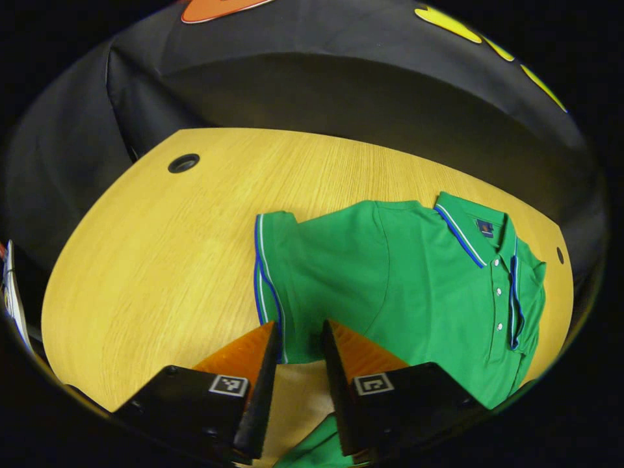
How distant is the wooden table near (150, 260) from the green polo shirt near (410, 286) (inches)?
9.6 in
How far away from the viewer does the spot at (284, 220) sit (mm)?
188 mm
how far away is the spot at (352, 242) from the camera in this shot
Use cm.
18.8 cm
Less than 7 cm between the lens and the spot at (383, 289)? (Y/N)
N
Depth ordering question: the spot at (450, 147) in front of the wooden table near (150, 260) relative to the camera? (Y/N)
N
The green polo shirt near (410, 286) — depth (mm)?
162 mm
